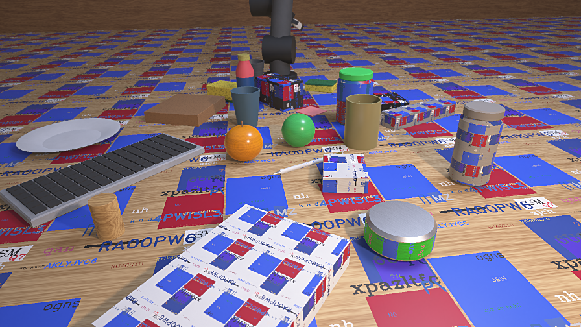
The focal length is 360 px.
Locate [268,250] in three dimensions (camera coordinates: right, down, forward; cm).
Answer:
(-2.4, 9.4, 39.1)

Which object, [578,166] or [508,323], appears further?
[578,166]

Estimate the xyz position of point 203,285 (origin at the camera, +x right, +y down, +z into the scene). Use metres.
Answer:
(-0.083, 0.117, 0.346)

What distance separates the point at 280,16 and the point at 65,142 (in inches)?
27.17

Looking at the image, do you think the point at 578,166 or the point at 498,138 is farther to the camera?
the point at 578,166

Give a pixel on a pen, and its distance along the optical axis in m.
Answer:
(300, 165), 0.634 m

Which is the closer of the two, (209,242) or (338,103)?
(209,242)

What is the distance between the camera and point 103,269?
41.9 cm

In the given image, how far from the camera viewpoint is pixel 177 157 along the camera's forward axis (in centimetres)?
65.7

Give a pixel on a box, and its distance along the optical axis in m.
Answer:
(280, 91), 0.906 m

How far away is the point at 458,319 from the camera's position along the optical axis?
0.349 metres

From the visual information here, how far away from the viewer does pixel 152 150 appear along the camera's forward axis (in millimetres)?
677

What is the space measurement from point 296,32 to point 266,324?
236.5 cm

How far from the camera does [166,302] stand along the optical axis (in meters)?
0.329

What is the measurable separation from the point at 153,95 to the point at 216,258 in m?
0.839

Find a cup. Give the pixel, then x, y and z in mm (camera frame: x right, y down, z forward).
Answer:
[246,104], at (-96, -129, 789)

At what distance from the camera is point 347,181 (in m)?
0.552

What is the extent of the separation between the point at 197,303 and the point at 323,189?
0.285 metres

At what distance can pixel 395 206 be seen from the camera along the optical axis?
46.4 centimetres

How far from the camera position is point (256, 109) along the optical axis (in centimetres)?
81.0
